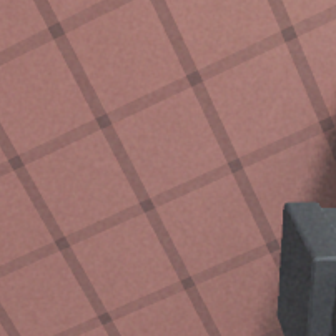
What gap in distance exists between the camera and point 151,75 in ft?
1.16

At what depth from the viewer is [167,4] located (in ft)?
1.13

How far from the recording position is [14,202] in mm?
373

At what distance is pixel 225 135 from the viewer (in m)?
0.36

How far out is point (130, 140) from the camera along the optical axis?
364 mm

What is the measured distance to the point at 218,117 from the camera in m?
0.36
